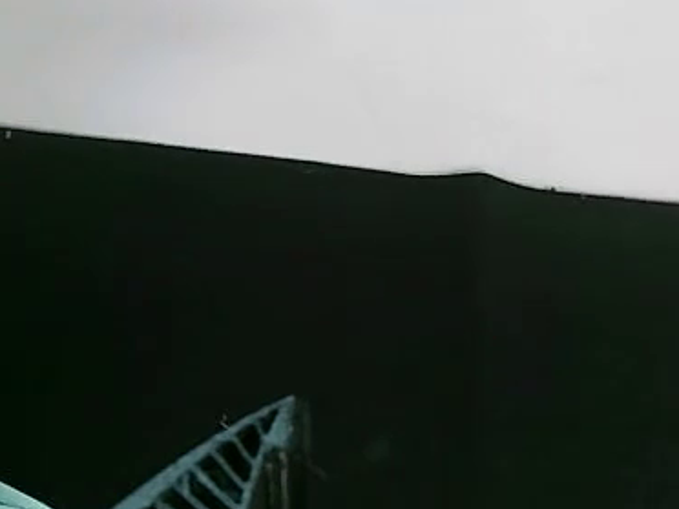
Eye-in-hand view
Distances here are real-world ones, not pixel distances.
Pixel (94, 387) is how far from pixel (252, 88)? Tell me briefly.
It comes to 7.1 inches.

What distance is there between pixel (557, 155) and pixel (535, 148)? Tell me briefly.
Straight line: 0.6 inches.

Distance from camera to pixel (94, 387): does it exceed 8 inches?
Yes.

